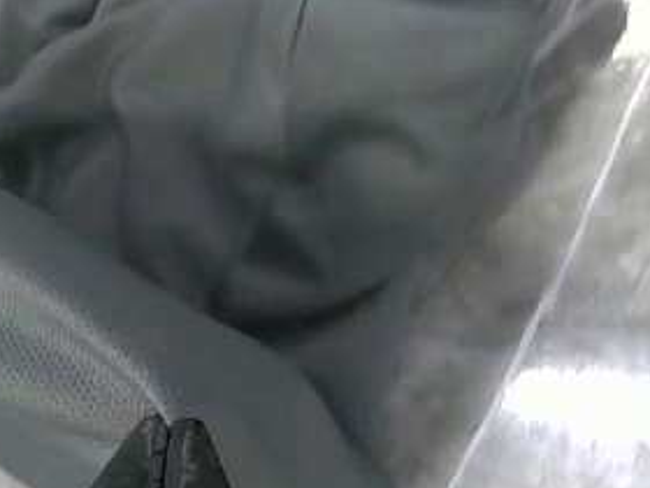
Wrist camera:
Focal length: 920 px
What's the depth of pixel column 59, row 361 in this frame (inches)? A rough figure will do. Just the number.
6
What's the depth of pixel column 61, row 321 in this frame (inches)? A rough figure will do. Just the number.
6
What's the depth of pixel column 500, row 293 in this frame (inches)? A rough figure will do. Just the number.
10
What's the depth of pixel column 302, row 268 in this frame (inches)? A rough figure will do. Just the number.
11
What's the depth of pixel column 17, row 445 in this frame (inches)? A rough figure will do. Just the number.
6
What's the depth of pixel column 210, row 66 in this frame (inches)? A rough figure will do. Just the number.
11
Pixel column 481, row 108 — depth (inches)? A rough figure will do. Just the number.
9
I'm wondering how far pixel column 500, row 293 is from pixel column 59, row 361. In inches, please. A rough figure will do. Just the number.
5
